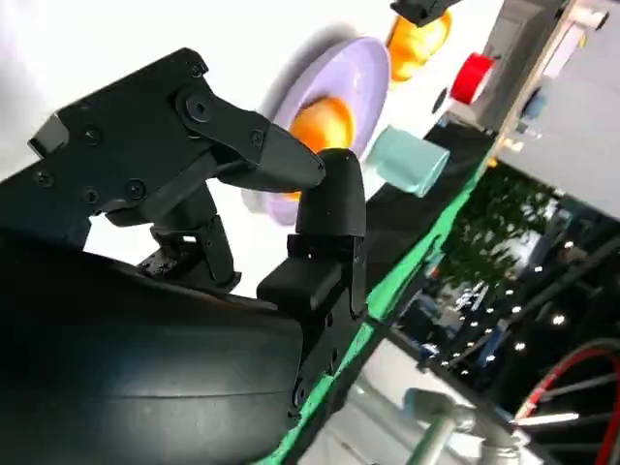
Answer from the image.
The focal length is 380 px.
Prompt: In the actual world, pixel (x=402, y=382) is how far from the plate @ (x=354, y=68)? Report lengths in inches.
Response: A straight line from pixel (x=402, y=382) to the plate @ (x=354, y=68) would be 62.3in long.

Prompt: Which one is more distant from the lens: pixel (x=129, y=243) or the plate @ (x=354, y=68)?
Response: Out of pixel (x=129, y=243) and the plate @ (x=354, y=68), the one further from the camera is the plate @ (x=354, y=68).

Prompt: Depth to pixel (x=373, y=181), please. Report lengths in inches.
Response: Along the camera's viewing axis, pixel (x=373, y=181) is 26.2in out.

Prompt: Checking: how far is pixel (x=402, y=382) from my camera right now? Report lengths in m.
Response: The distance from the camera to pixel (x=402, y=382) is 1.673m.

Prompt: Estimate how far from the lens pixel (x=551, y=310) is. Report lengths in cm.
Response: Pixel (x=551, y=310) appears at a camera distance of 549.0cm.

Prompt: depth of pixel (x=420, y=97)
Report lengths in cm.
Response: Pixel (x=420, y=97) sits 63.1cm from the camera.

